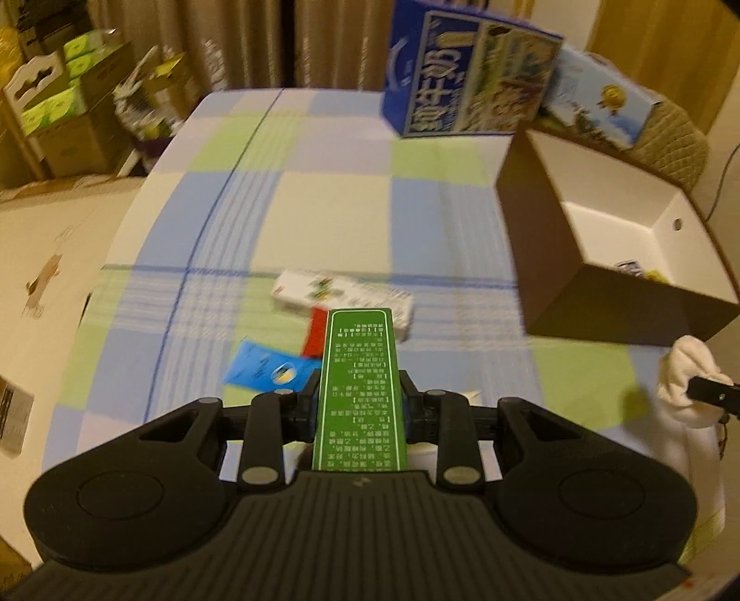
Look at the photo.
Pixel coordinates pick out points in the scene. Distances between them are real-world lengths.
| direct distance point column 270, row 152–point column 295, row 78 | 117.4 centimeters. |
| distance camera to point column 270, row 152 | 46.1 centimeters. |
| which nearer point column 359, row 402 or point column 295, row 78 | Point column 359, row 402. |
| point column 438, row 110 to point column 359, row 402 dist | 49.9 centimeters. |
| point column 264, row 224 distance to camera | 38.2 centimeters. |
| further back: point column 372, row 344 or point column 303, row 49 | Point column 303, row 49. |
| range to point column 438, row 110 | 47.5 centimeters. |
